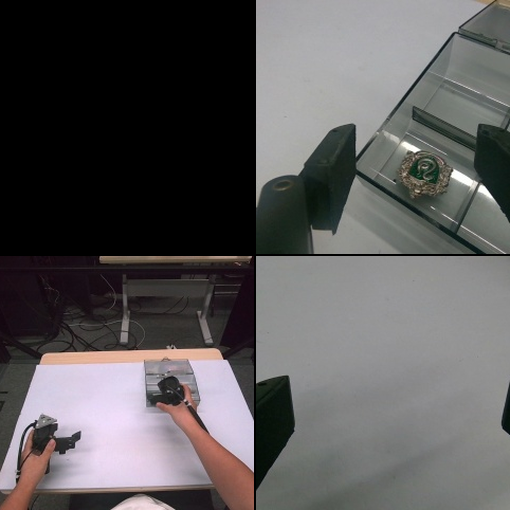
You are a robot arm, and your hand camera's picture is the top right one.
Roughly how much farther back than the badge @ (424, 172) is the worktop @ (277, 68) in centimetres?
7.6 cm

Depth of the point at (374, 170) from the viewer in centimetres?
15.1 cm

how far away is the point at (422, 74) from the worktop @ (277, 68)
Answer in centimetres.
15.0 cm

